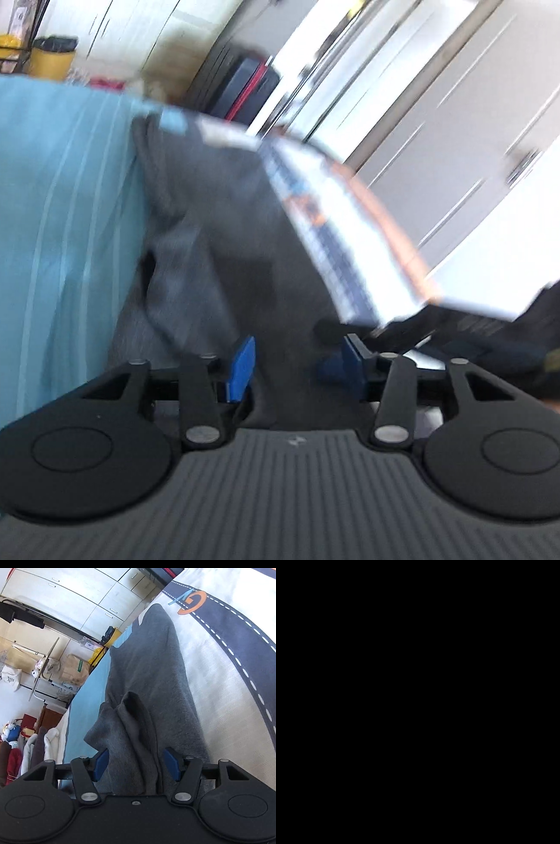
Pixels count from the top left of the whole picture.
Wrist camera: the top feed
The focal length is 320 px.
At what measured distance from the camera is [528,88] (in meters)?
1.08

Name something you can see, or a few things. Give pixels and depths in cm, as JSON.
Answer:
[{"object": "light blue sheet", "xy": [32, 194], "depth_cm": 21.0}, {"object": "grey garment", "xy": [213, 241], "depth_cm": 28.2}]

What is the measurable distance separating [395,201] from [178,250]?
1726mm

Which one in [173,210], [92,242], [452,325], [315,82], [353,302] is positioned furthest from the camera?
[315,82]

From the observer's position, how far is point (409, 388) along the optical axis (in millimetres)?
79

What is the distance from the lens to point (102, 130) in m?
0.33

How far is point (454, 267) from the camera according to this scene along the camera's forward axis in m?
1.49

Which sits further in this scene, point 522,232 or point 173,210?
point 522,232

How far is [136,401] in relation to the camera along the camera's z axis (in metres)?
0.07

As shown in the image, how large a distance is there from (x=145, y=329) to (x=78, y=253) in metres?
0.09

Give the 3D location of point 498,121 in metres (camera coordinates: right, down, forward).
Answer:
(1.143, -0.827, 1.245)

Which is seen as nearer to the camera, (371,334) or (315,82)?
(371,334)

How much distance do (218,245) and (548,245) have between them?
5.179 feet

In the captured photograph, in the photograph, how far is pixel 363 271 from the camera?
0.45 meters

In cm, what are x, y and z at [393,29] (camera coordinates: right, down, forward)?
(98.7, -221.7, 206.2)

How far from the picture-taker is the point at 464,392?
0.07 m

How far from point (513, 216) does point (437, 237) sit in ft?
1.43

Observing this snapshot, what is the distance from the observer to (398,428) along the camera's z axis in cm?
6.2
